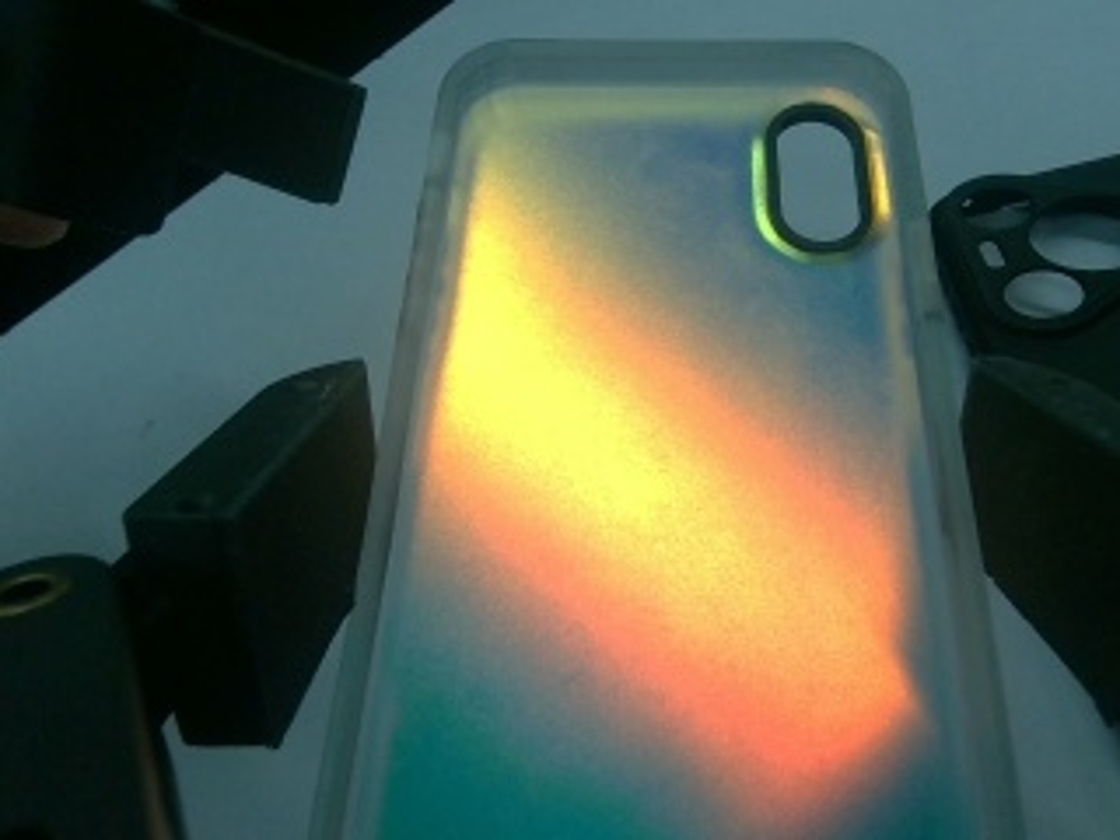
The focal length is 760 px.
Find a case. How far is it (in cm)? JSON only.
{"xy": [670, 656], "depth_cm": 7.7}
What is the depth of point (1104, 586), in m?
0.073
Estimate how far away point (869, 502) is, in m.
0.085
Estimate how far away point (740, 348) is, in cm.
9.3
